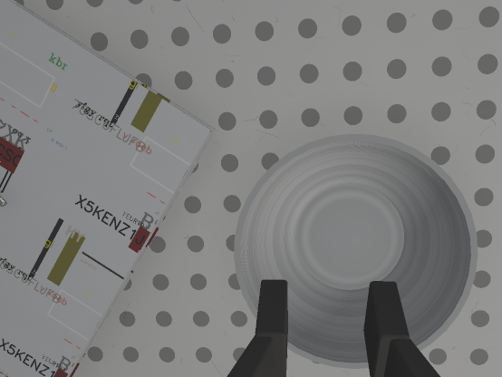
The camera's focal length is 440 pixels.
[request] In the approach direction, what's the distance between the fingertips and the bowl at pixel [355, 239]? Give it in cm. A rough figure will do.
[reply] 8 cm
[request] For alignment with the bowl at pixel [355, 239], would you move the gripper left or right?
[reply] Right
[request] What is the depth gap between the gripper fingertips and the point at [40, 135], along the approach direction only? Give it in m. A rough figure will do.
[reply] 0.10 m
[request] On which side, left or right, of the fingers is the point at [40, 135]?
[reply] Left
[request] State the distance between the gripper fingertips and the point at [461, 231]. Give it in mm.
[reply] 83 mm
